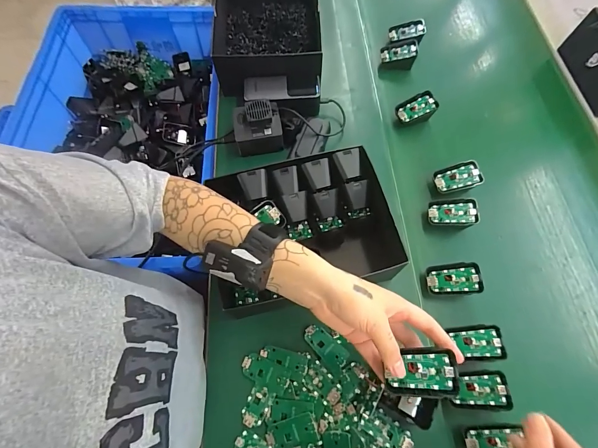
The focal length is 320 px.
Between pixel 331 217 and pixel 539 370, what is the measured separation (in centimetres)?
34.0

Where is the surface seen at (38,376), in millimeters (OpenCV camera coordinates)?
(-149, 87, 181)

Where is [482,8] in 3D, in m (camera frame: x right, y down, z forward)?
(0.640, -0.752, 1.101)

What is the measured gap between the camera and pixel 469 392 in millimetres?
390

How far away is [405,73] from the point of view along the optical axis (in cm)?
63.3

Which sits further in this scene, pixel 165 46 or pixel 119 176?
pixel 165 46

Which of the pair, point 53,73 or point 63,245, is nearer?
point 63,245

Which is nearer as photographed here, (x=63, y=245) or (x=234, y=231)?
(x=63, y=245)

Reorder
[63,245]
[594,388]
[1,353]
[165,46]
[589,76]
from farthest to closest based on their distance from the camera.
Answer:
[165,46], [589,76], [594,388], [63,245], [1,353]

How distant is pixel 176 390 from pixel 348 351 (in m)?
0.22

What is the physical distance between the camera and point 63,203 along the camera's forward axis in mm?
246

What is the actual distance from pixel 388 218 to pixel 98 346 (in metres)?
0.37

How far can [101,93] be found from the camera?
770 millimetres

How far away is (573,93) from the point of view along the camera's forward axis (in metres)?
0.63

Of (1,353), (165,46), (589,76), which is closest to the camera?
(1,353)

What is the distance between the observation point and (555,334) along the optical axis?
0.44 m

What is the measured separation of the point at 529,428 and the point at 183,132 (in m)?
0.77

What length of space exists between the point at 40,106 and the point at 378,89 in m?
0.73

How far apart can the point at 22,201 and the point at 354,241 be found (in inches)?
15.16

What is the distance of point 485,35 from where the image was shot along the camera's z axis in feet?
3.88

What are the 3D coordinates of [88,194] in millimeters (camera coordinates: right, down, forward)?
(-179, -25, 269)

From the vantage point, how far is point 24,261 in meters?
0.20

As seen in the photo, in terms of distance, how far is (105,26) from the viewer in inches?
30.93
